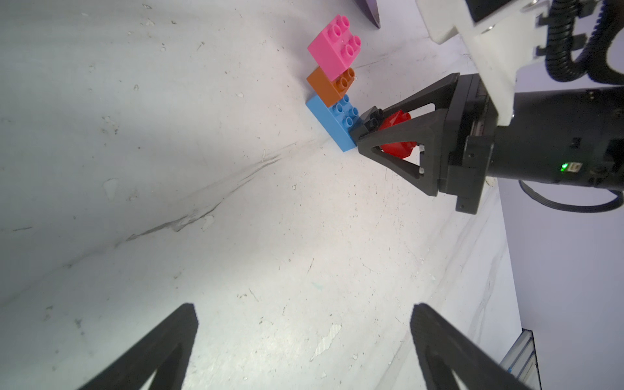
### Quick one: lateral offset from the jaws to the orange-brown brick at pixel (330, 91)? In cm, please.
2.0 cm to the right

### Give the fingertip-relative position of the blue brick at pixel (339, 118), gripper frame. In cm, please.
3.1 cm to the right, 5.1 cm up, 16.2 cm forward

### L/R offset to the pink brick at pixel (334, 46) from the tips? In cm, please.
2.1 cm to the right

### What vertical offset, in the gripper frame, lies between the pink brick at pixel (334, 46) and the gripper's approach axis? In cm, please.
10.6 cm up

